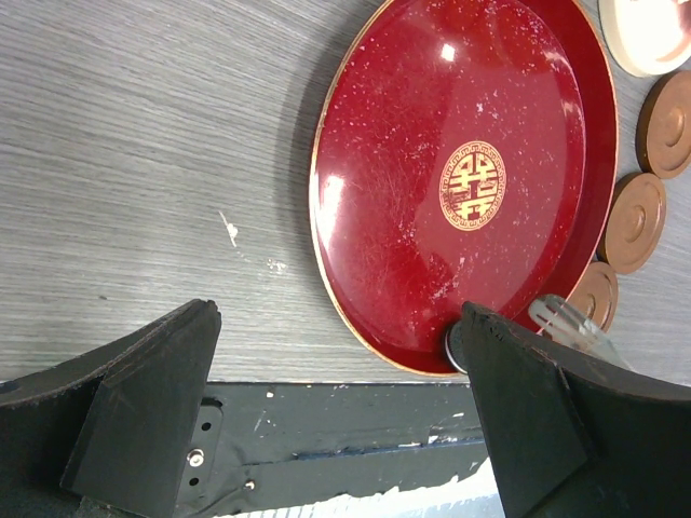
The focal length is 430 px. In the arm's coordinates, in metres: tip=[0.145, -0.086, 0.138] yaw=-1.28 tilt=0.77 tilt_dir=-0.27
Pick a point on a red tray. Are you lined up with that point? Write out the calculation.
Red tray: pixel (459, 188)
Where the gripper would land if it went straight down: (241, 244)
Gap right in the picture ≈ 0.169 m
Gap up in the picture ≈ 0.029 m
Picture right, in the arm's axes = (cos(yaw), sin(yaw)) = (cos(-1.28), sin(-1.28)) = (0.287, -0.958)
Picture up, in the arm's axes = (-sin(yaw), cos(yaw)) = (0.958, 0.287)
Move = gap right * picture right + gap up * picture up = 0.169 * (0.287, -0.958) + 0.029 * (0.958, 0.287) = (0.076, -0.154) m
Goal = tip + move = (0.145, -0.086) + (0.076, -0.154) = (0.221, -0.240) m
Distance to move = sqrt(0.076^2 + (-0.154)^2) = 0.172 m
Lined up (within 0.02 m)? 0.172 >= 0.02, so no
